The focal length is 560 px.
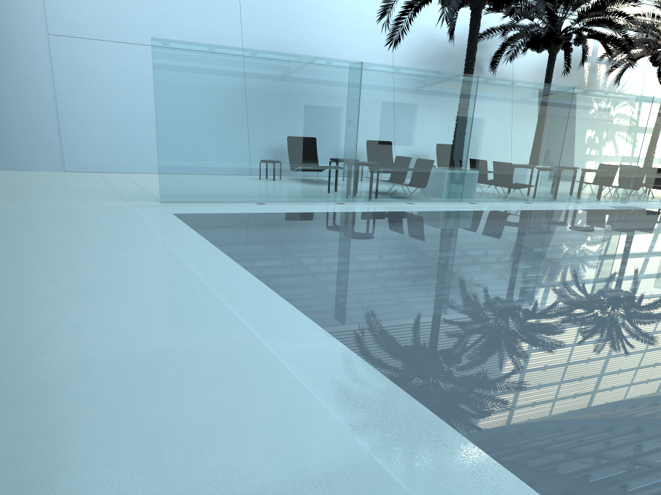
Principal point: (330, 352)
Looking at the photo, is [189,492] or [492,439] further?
[492,439]

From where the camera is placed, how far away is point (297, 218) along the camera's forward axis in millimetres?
9593

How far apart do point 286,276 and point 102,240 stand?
2599mm

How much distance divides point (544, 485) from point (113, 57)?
16.1 m

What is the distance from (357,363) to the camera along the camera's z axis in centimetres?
378

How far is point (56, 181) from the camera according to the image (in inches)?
490

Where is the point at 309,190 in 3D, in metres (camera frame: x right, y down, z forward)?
(-0.42, -3.25, 11.31)

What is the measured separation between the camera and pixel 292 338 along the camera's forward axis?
4126 mm

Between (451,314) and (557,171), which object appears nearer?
(451,314)

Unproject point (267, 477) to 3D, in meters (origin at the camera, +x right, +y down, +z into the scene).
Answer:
(-0.27, 0.54, 2.43)

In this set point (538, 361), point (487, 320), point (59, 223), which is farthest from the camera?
point (59, 223)

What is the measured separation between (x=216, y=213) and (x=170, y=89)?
7.27 feet

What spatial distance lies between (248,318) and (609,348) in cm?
282

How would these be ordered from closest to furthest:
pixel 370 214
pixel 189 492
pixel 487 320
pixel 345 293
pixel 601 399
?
pixel 189 492
pixel 601 399
pixel 487 320
pixel 345 293
pixel 370 214

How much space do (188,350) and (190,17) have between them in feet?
49.2

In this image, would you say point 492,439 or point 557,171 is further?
point 557,171

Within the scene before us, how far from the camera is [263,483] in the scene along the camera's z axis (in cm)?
238

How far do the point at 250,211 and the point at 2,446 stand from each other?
26.6 feet

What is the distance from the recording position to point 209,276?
562cm

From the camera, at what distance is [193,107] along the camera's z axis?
9853 mm

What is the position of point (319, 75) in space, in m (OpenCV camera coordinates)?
(-0.20, -5.22, 10.59)

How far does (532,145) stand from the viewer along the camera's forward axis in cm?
1332

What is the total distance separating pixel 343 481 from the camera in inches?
95.6
